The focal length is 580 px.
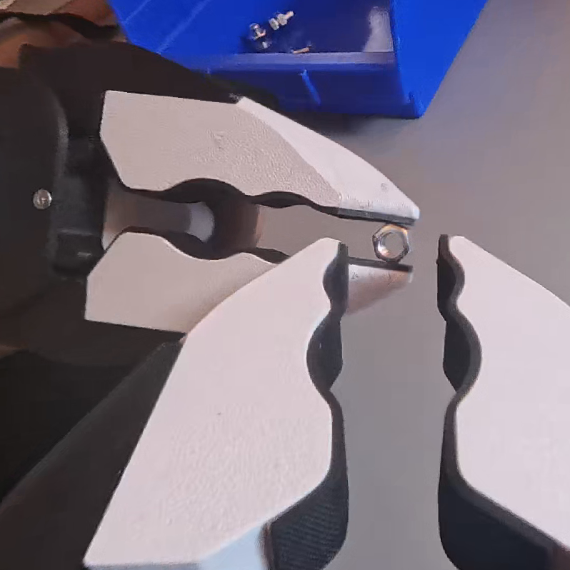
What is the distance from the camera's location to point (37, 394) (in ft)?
1.037

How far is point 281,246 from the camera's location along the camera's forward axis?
333 mm

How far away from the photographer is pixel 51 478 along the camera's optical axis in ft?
0.260

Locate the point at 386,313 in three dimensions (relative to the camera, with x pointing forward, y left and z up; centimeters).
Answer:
(27.2, -5.2, -1.3)

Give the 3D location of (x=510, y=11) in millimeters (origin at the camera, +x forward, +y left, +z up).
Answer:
(370, -158, 190)

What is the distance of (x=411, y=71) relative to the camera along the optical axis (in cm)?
31.1

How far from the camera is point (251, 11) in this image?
1.574 feet

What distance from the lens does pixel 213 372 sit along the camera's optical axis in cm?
9.3

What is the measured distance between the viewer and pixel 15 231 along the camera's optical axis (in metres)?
0.183

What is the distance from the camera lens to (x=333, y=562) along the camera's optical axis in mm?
216

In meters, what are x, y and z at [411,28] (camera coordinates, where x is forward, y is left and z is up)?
(0.297, -0.071, 0.138)

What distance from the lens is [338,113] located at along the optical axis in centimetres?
38.2
